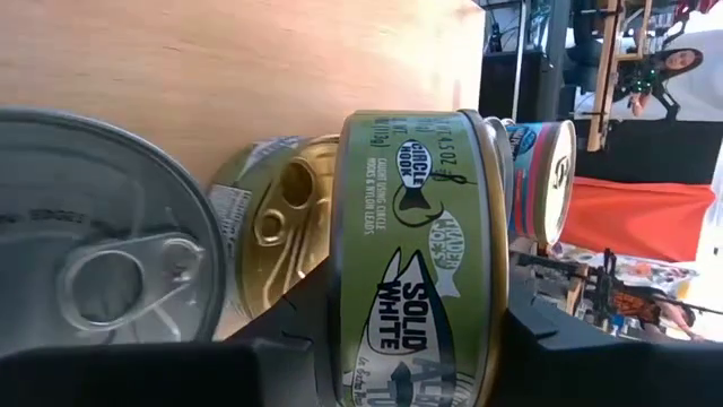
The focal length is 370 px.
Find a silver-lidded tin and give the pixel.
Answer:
(92,260)

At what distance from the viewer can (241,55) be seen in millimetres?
146

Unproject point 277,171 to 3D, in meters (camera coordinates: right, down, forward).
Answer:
(-0.031, -0.011, 0.123)

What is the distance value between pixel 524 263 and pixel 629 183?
44.93 inches

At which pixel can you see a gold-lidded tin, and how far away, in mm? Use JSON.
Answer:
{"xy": [277, 244], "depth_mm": 116}

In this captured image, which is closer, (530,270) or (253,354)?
(253,354)

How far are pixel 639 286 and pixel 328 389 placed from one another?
378.1 cm

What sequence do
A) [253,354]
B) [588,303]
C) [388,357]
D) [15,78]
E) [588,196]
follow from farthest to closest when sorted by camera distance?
[588,196], [588,303], [15,78], [388,357], [253,354]

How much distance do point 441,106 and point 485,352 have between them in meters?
0.24

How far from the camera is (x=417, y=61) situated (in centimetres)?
24.7

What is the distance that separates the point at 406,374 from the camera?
75 mm

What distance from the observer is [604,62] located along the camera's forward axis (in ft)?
7.93

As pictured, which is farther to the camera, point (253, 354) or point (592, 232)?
point (592, 232)

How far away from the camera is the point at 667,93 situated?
8.830ft

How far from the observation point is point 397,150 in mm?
87

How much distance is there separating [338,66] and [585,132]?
290.5cm

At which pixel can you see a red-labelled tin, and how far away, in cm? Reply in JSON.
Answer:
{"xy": [542, 180], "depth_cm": 23.5}

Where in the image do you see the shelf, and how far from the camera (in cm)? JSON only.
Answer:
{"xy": [226, 78], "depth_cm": 14.3}

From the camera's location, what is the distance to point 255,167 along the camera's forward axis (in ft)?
0.43

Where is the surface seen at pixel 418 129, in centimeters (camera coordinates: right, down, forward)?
(1.2, -1.8, 9.1)

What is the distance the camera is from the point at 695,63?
2.59 metres
